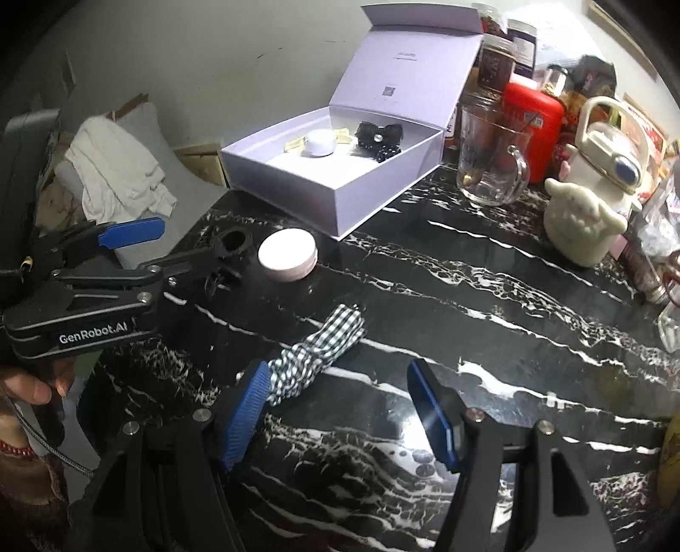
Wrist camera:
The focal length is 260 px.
In this photo, of the checkered fabric bow near (318,352) and point (226,204), the more distant one is point (226,204).
In this image, the depth of point (248,398) is roughly 9.0 cm.
The z-distance from the camera to point (472,136) is 22.1 cm.
The camera is separated from point (223,384) by 17.7 cm.
From where the picture was taken, point (455,94) is about 26.6 cm away.
In this image, the depth of point (363,296) is roughly 21.4 cm.
The straight-line distance between the checkered fabric bow near (318,352) and point (472,136) is 26.9 cm.
The photo places point (174,335) at a depth of 20.5 cm.
